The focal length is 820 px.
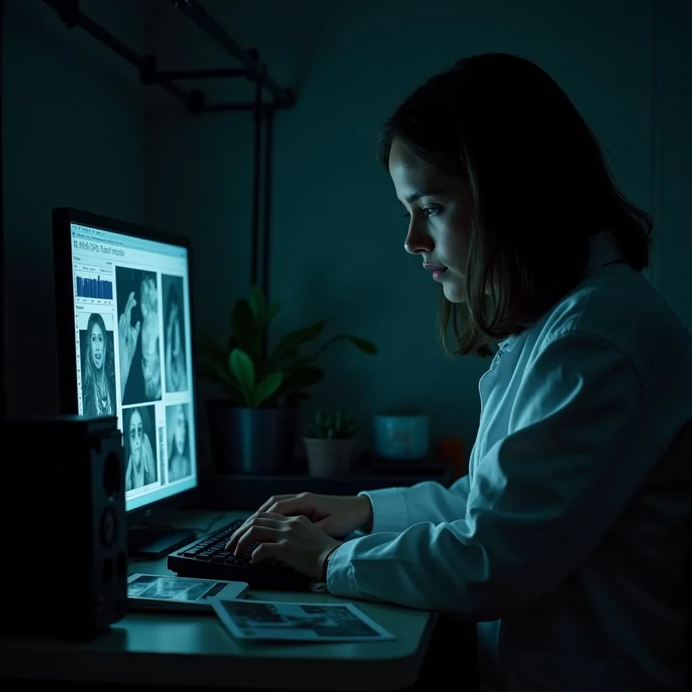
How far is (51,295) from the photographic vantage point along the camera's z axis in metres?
1.38

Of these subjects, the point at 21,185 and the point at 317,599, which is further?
the point at 21,185

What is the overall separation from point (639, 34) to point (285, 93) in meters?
0.78

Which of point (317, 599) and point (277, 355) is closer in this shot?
point (317, 599)

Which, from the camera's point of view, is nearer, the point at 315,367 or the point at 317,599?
the point at 317,599

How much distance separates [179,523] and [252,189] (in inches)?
31.6

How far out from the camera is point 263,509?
1.22 meters

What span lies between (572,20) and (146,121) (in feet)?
3.19

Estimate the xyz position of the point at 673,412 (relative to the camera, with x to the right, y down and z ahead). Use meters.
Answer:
(0.37, 0.07, 0.91)

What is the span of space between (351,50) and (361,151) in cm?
23

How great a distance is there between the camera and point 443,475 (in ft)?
5.15

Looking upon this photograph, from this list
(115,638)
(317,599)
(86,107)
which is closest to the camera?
(115,638)

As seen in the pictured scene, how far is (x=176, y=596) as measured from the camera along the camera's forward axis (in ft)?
3.08

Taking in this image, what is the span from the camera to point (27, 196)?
1.33 meters

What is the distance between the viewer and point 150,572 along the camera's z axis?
1.11m

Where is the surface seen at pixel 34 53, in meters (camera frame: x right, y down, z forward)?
(-0.52, -0.49, 1.37)

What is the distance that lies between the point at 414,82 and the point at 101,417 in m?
1.24

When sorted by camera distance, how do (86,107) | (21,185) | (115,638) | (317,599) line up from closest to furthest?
1. (115,638)
2. (317,599)
3. (21,185)
4. (86,107)

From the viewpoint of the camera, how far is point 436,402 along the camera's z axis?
1.83 metres

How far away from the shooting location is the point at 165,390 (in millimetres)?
1381

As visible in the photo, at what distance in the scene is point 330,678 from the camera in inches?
29.7

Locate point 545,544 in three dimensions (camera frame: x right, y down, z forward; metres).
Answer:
(0.21, 0.21, 0.87)

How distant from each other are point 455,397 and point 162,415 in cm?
72
